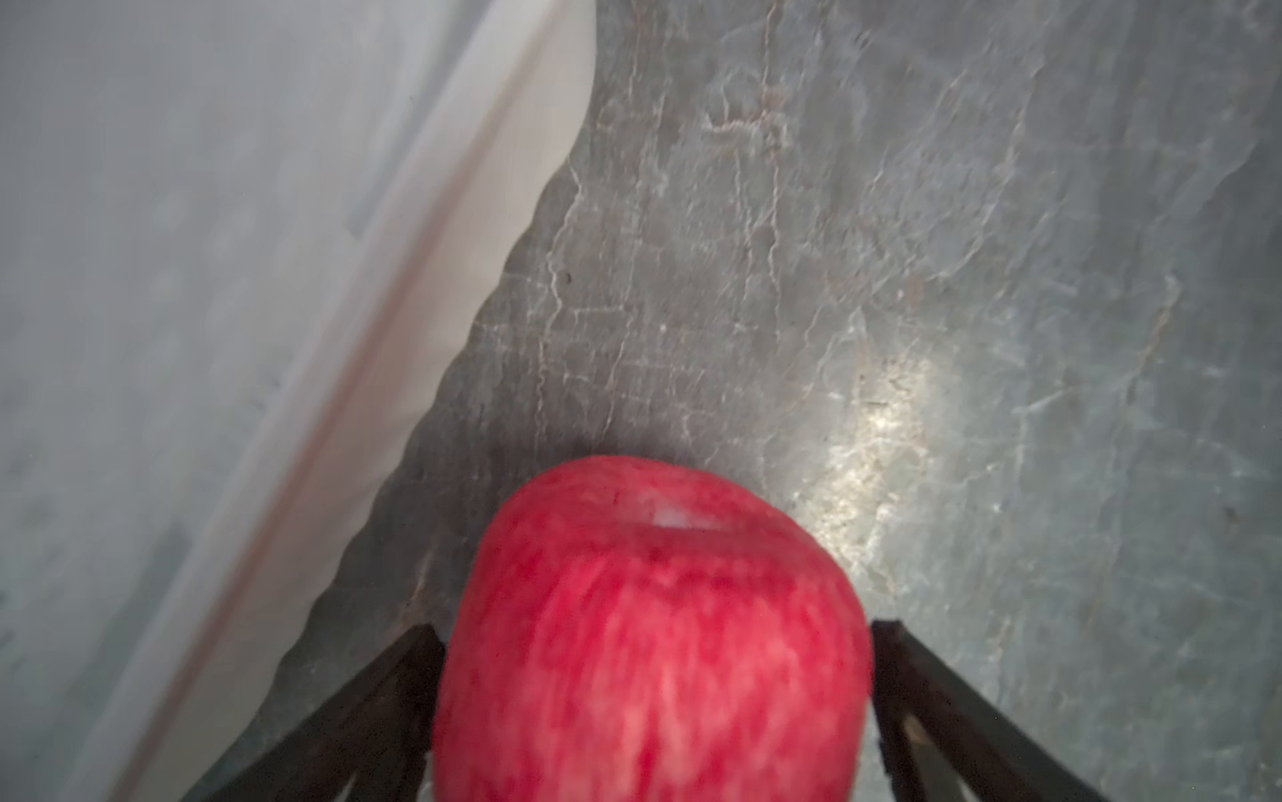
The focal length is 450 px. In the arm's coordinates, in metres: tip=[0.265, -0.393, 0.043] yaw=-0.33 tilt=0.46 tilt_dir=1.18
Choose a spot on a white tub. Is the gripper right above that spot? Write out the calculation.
White tub: pixel (274, 174)
Spot straight below the gripper: (643, 595)
Offset right in the picture ≈ -0.090 m
Offset up in the picture ≈ 0.102 m
Picture right, in the arm's axes = (cos(yaw), sin(yaw)) = (cos(-0.33), sin(-0.33)) = (0.946, -0.324)
Picture up, in the arm's axes = (-sin(yaw), cos(yaw)) = (0.324, 0.946)
Move = offset right × picture right + offset up × picture up = -0.090 × (0.946, -0.324) + 0.102 × (0.324, 0.946) = (-0.052, 0.126) m
New position = tip + move = (0.265, -0.393) + (-0.052, 0.126) = (0.213, -0.267) m
Length of the move = √((-0.052)² + 0.126²) = 0.136 m
Lined up (within 0.02 m)? 0.136 ≥ 0.02, so no
